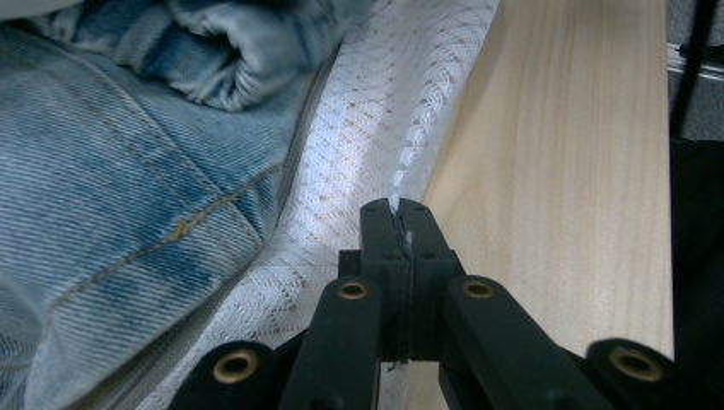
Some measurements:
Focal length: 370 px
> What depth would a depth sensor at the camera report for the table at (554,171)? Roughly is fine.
123 mm
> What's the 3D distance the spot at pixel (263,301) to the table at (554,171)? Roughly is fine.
100 mm
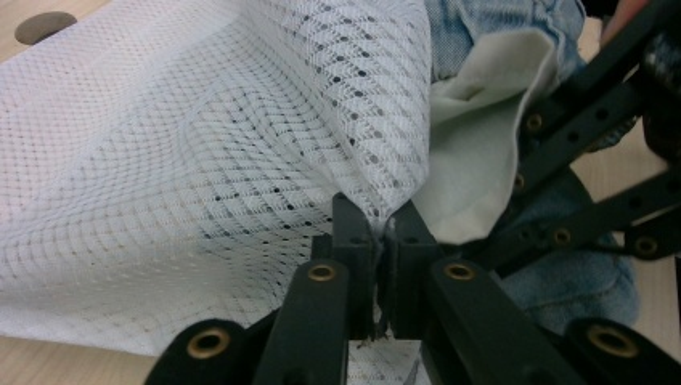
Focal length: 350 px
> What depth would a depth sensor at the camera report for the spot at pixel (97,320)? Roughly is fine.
162 mm
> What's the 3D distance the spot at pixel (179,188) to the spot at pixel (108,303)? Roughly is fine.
79 mm
